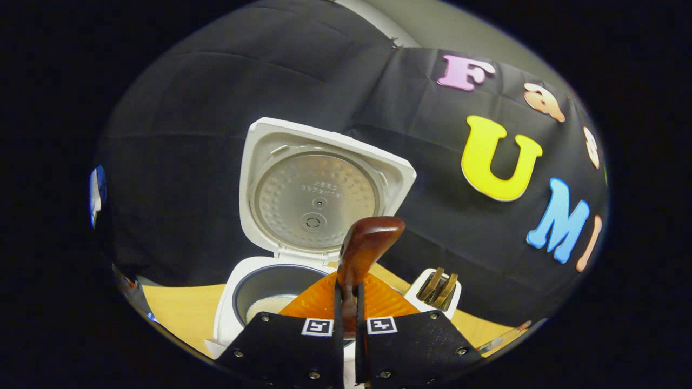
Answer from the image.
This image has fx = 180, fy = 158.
Less than 20 cm from the camera: is that where the wooden spoon @ (363, 248) is? True or false? True
So how far away from us is the surface at (469, 198) in this picture? 53.6 cm
How far is the surface at (394, 284) from me, looking through this camera? 56.7 cm
From where this photo was taken, how far away is the surface at (446, 285)? 26.4 cm
Please tell me the depth of the surface at (222, 154) as seen from the camera. 64.6 cm
Between the surface at (366, 316) and the surface at (404, 71), what's closest to the camera? The surface at (366, 316)
